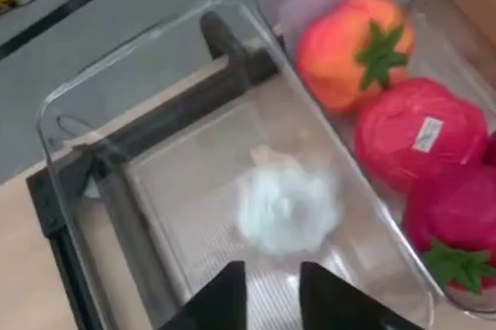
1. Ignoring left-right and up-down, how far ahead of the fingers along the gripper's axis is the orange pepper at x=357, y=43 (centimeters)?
18.0
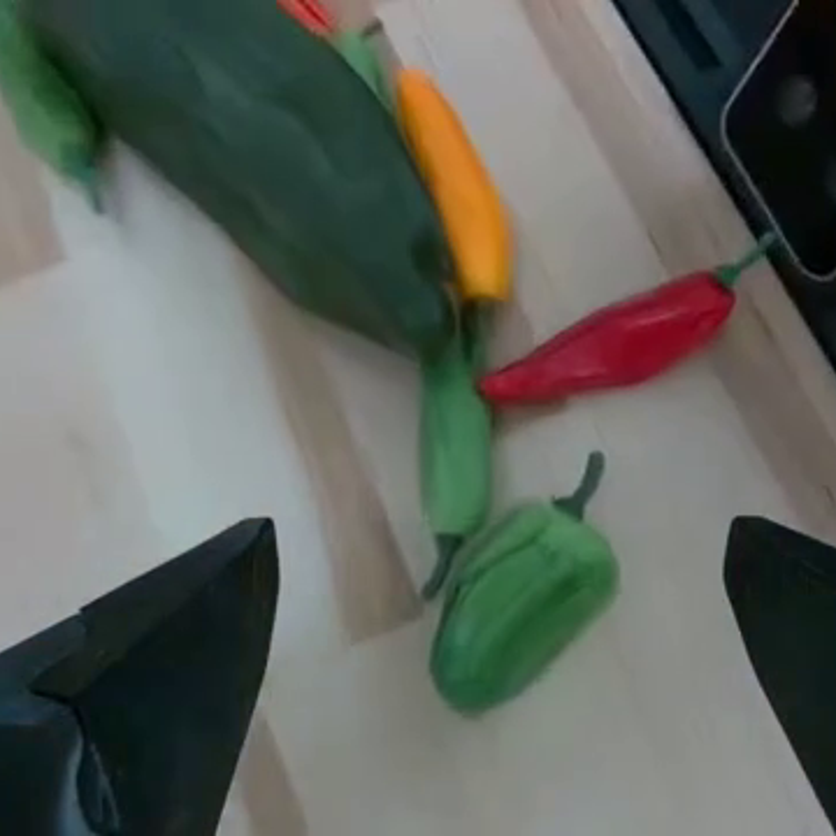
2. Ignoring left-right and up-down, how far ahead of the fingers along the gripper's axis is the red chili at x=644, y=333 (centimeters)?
4.9
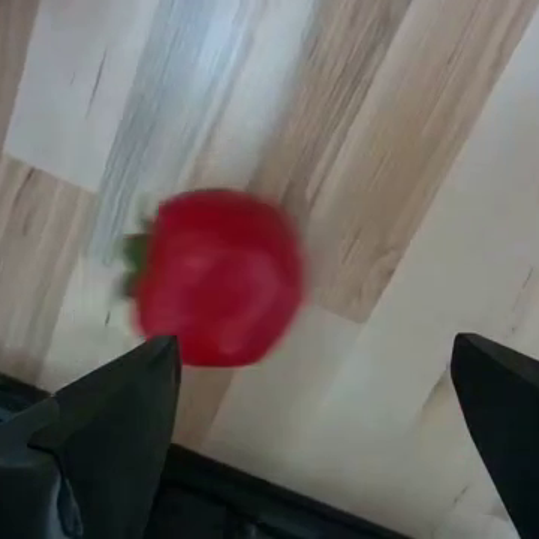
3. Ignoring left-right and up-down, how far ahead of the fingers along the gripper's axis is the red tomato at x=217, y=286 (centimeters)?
5.7
